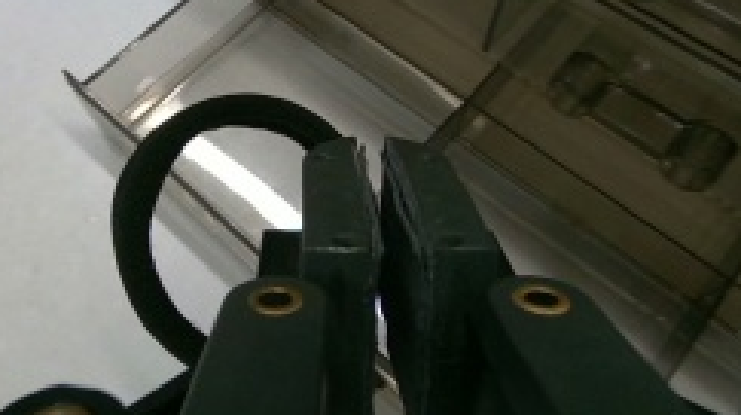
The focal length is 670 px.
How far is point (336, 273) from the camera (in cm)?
7.5
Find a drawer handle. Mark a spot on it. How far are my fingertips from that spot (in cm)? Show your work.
Where the fingertips would meet: pixel (365, 187), depth ≈ 11.2 cm
Drawer handle: pixel (687, 144), depth ≈ 12.2 cm
Ahead = object depth - fingertip depth = 12.2 - 11.2 = 1.0 cm
Right of the fingertips ≈ 6.0 cm
Down from the fingertips ≈ -0.7 cm
Straight-line distance = √(ahead² + right² + down²) = √(1.0² + 6.0² + (-0.7)²) = 6.1 cm
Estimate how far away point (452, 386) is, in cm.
7.5
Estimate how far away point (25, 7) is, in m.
0.219
